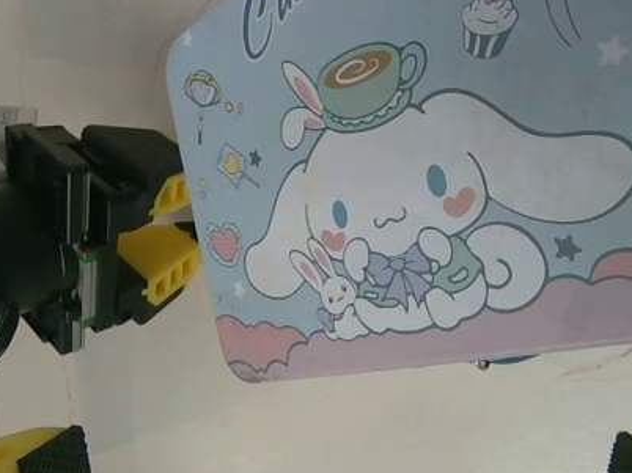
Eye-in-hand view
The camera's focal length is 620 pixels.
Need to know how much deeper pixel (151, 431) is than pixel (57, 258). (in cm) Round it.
16 centimeters.
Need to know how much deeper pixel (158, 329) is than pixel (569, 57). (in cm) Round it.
27 centimeters.
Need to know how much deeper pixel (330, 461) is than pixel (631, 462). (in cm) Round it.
21 centimeters.
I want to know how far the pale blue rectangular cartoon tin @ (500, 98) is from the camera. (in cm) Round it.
14 centimeters.
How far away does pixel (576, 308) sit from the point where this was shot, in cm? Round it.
13 centimeters.
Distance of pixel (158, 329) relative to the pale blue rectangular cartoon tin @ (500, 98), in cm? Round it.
31 centimeters.
